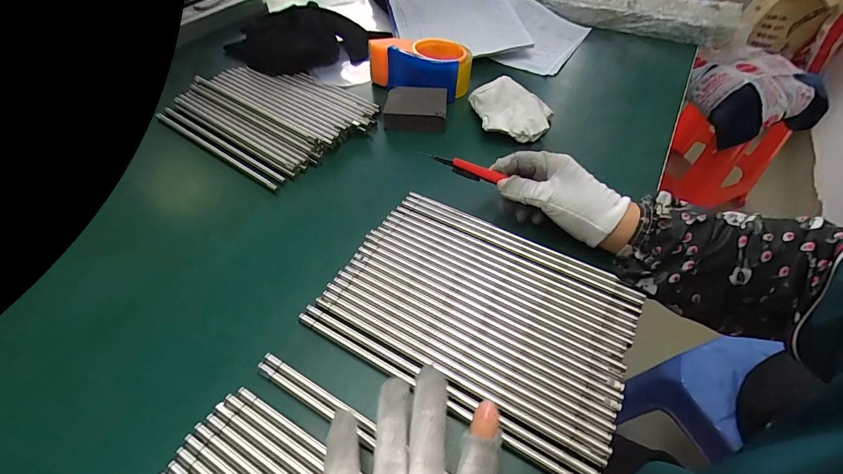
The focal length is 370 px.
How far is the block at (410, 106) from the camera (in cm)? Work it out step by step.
Endpoints: (382, 110), (446, 110)
True size ≈ 8.6 cm
Size in the image = 446 − 382 = 64 px
Distance from the camera = focal length × true size ÷ size in the image = 370 × 8.6 ÷ 64 = 49.7 cm
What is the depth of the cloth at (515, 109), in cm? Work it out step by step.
Endpoints: (474, 89), (542, 135)
True size ≈ 10.9 cm
Size in the image = √((542 − 474)² + (135 − 89)²) = 82 px
Distance from the camera = focal length × true size ÷ size in the image = 370 × 10.9 ÷ 82 = 49.2 cm
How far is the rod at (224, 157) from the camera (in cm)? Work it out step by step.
Endpoints: (156, 114), (277, 189)
True size ≈ 17.6 cm
Size in the image = √((277 − 156)² + (189 − 114)²) = 142 px
Distance from the camera = focal length × true size ÷ size in the image = 370 × 17.6 ÷ 142 = 45.9 cm
